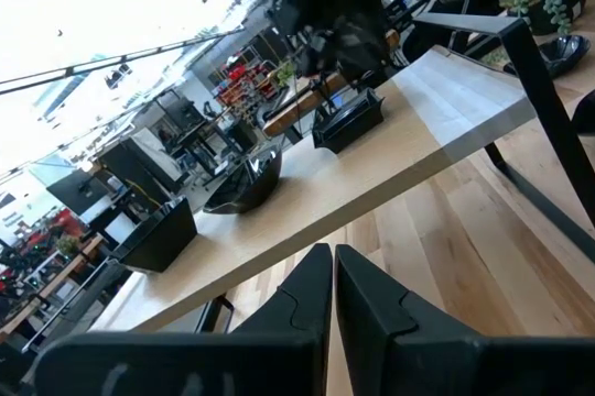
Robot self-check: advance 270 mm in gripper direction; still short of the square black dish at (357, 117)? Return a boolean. False
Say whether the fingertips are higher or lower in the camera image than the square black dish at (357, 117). The fingertips are lower in the camera image.
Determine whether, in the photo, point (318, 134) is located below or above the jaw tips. In the photo, point (318, 134) is above the jaw tips.
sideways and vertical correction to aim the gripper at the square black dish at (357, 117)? For a straight-on approach to the square black dish at (357, 117), shift the end effector 30 mm to the right and 23 mm up.
